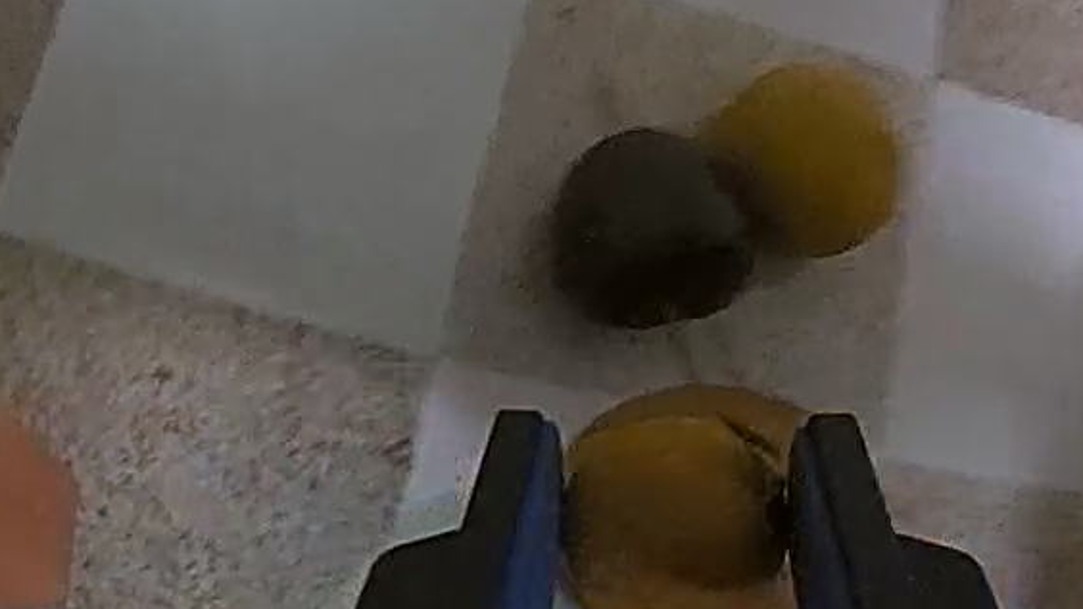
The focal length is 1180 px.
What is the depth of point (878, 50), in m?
0.185
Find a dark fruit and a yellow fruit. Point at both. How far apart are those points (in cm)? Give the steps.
Dark fruit: at (646, 254), depth: about 14.7 cm
Yellow fruit: at (809, 156), depth: about 15.6 cm
Gap across the image: about 2.5 cm
Depth gap = 15.6 - 14.7 = 0.9 cm
Straight-line distance = sqrt(gap across the image^2 + depth gap^2) = sqrt(2.5^2 + 0.9^2) = 2.7 cm
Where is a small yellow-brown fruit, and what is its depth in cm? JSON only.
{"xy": [673, 510], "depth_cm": 11.6}
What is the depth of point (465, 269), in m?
0.159
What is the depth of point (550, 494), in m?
0.111
